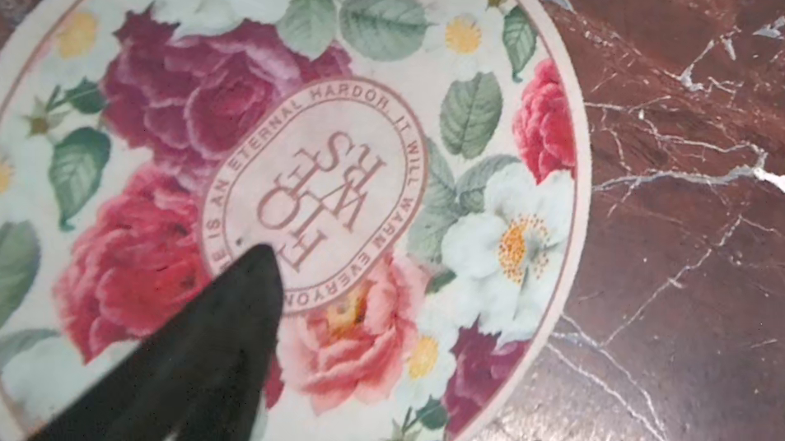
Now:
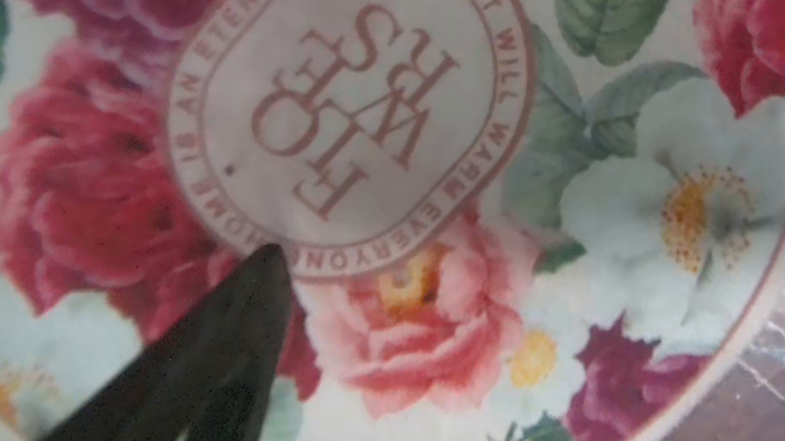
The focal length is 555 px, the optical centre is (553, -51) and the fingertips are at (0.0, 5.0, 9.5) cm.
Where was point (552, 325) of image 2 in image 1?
[435, 330]
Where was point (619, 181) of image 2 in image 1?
[475, 228]
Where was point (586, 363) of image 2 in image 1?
[457, 355]
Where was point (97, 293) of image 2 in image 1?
[132, 341]
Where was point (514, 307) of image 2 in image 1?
[412, 319]
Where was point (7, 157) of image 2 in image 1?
[87, 246]
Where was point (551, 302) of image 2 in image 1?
[435, 313]
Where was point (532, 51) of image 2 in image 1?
[427, 153]
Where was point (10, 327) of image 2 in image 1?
[62, 375]
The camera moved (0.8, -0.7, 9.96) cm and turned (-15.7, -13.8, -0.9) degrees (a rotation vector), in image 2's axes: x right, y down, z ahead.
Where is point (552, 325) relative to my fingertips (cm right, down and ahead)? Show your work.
Same point in image 1: (435, 330)
Lens distortion: small
With the camera's turn undone = (435, 330) rotated by (15.7, 13.8, 0.9) degrees = (573, 132)
Shift in y = 132 - 325 = -193 px
Pixels from centre = 132 - (-51) = 183 px
Depth = (focal length * move down - pixels from centre * move ahead) / shift = (555 * (-0.7) - 183 * 9.96) / (-193) = (-388.5 - 1822.68) / (-193) = -2211.18 / (-193) = 11.5 cm
Right of the camera ~ 0.0 cm
Down from the camera ~ 7.3 cm
From the fingertips = (right, down, depth) - fingertips = (0.0, 7.3, 11.5) - (0.0, 5.0, 9.5) = (0.0, 2.3, 2.0) cm
Between the fingers? no
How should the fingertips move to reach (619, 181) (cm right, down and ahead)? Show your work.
Same point in image 1: (475, 228)
Lens distortion: small, but non-square pixels can throw off triangulation
Depth ~ 10.5 cm
Right of the camera ~ 1.3 cm
Down from the camera ~ 4.1 cm
From the fingertips = (right, down, depth) - fingertips = (1.3, 4.1, 10.5) - (0.0, 5.0, 9.5) = (1.3, -0.9, 1.0) cm
Between the fingers? maybe
